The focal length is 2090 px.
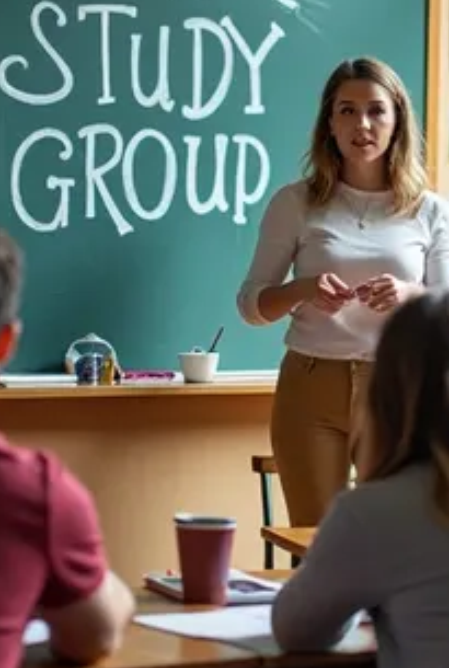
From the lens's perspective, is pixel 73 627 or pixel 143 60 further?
pixel 143 60

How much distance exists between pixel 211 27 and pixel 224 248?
585 mm

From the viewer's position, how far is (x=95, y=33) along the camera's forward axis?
17.4 feet

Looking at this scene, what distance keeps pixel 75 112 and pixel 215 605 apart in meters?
2.39

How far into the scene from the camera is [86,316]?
17.4ft

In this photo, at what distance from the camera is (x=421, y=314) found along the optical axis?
261 centimetres

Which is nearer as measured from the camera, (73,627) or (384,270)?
(73,627)

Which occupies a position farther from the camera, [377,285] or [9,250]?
[377,285]

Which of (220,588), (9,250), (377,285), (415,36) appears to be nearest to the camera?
(9,250)

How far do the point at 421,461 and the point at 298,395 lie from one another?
8.08ft

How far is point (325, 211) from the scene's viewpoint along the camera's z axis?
16.9 feet

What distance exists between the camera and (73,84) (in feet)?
17.3

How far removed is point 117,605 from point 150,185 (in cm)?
293

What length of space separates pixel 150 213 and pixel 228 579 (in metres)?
2.29

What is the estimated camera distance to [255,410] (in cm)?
563

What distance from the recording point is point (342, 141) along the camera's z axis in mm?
5134

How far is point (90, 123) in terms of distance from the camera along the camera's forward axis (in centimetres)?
530

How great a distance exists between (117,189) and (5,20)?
0.53 m

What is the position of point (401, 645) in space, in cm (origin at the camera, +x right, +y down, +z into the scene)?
(23, 40, 268)

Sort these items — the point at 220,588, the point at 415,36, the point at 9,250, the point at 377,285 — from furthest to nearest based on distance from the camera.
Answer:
the point at 415,36
the point at 377,285
the point at 220,588
the point at 9,250

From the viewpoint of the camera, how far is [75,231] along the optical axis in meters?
5.29

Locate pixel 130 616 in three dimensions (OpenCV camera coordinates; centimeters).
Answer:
(-13, 38, 281)

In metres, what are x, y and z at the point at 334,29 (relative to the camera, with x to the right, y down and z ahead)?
(0.30, -0.84, 5.75)
